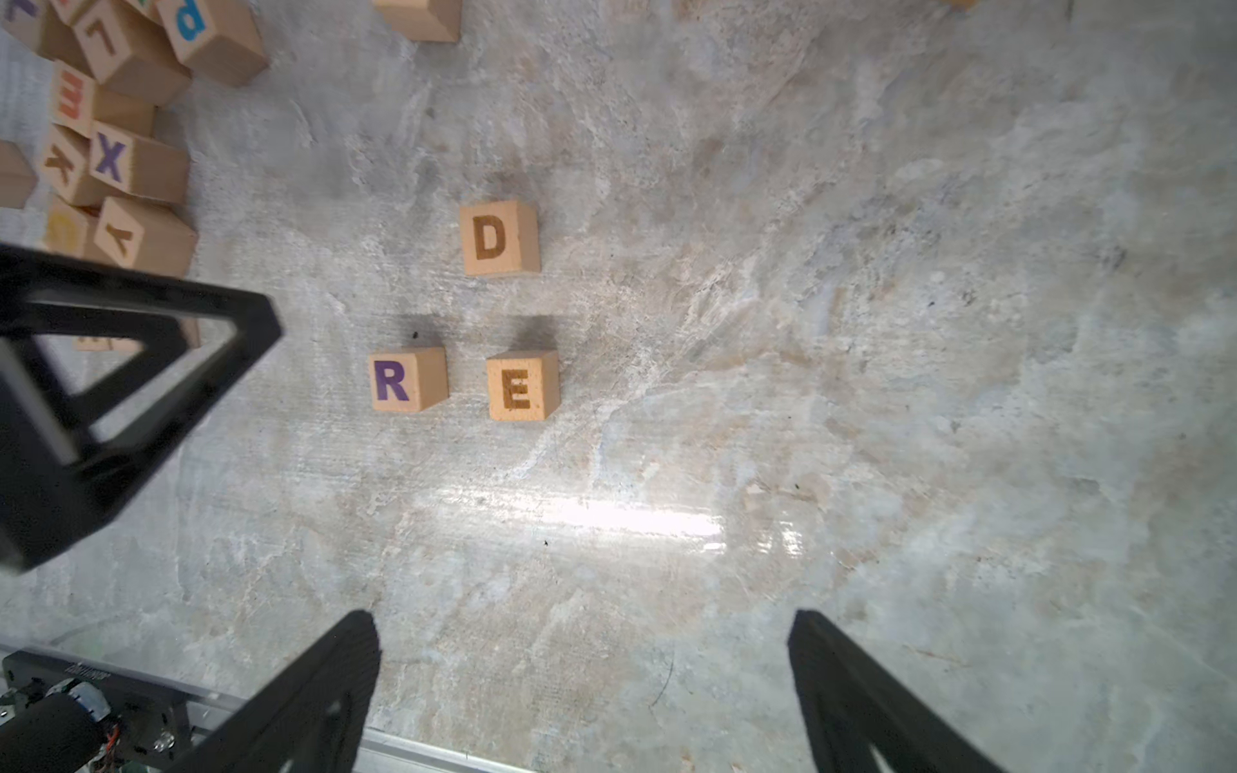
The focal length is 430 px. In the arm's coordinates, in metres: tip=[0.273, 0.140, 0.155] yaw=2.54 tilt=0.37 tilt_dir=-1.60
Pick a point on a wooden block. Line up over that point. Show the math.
Wooden block: pixel (522, 374)
Spot straight below the gripper: (648, 444)
Error right in the picture ≈ -0.060 m
Error up in the picture ≈ 0.038 m
Picture right, in the arm's axes = (cos(yaw), sin(yaw)) = (cos(2.54), sin(2.54)) = (-0.824, 0.566)
Picture up, in the arm's axes = (-sin(yaw), cos(yaw)) = (-0.566, -0.824)
Move = error right × picture right + error up × picture up = -0.060 × (-0.824, 0.566) + 0.038 × (-0.566, -0.824) = (0.028, -0.065) m
Target = tip + move = (0.273, 0.140) + (0.028, -0.065) = (0.301, 0.075) m
Length of the move = √(0.028² + (-0.065)²) = 0.071 m
Already lined up (within 0.02 m)? 0.071 ≥ 0.02, so no
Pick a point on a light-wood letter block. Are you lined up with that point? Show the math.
Light-wood letter block: pixel (406, 374)
Spot straight below the gripper: (648, 444)
Error right in the picture ≈ -0.124 m
Error up in the picture ≈ 0.035 m
Picture right, in the arm's axes = (cos(yaw), sin(yaw)) = (cos(2.54), sin(2.54)) = (-0.824, 0.566)
Picture up, in the arm's axes = (-sin(yaw), cos(yaw)) = (-0.566, -0.824)
Move = error right × picture right + error up × picture up = -0.124 × (-0.824, 0.566) + 0.035 × (-0.566, -0.824) = (0.082, -0.099) m
Target = tip + move = (0.273, 0.140) + (0.082, -0.099) = (0.355, 0.041) m
Length of the move = √(0.082² + (-0.099)²) = 0.129 m
Lined up (within 0.02 m)? 0.129 ≥ 0.02, so no
